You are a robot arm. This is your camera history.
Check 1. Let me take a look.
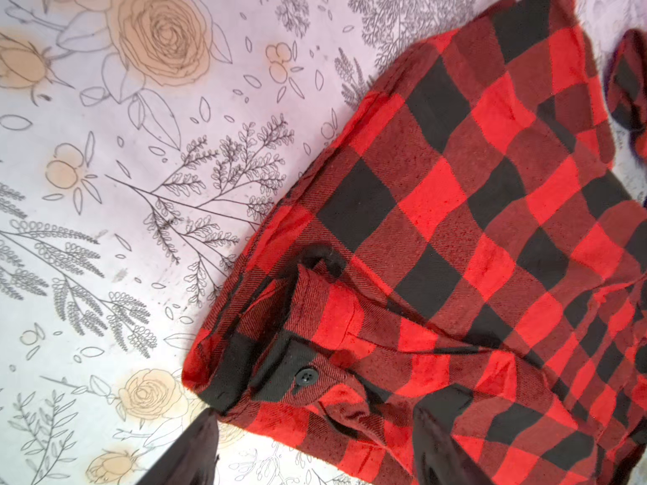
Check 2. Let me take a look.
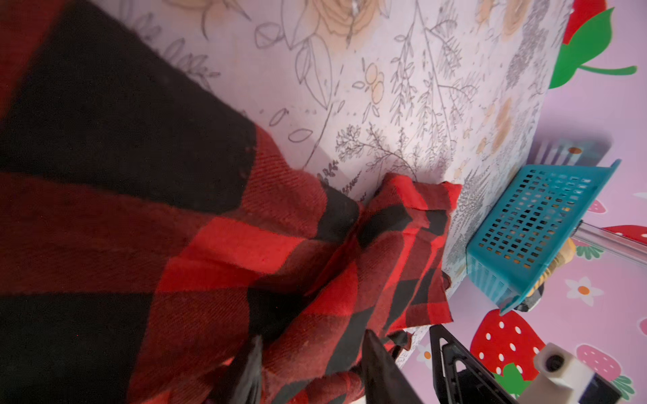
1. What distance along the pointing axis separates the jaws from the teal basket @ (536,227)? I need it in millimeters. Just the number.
248
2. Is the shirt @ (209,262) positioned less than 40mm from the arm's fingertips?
no
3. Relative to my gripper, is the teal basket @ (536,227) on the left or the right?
right
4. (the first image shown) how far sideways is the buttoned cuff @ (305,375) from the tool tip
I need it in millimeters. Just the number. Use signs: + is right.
-5
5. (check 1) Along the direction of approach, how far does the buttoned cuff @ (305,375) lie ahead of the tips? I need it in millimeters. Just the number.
44
